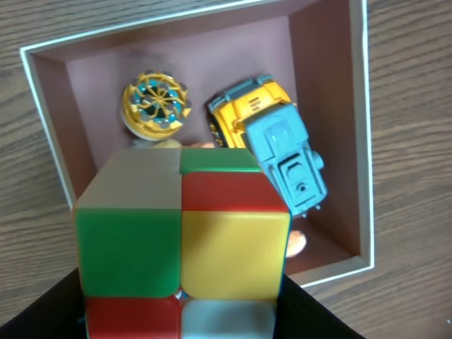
### Let's figure out how wide the small gold round toy @ 156,104 is.
Options: 5 cm | 2 cm
5 cm

### Which lies at a shorter distance from the camera: the small gold round toy @ 156,104 or the colourful puzzle cube @ 181,245?
Options: the colourful puzzle cube | the small gold round toy
the colourful puzzle cube

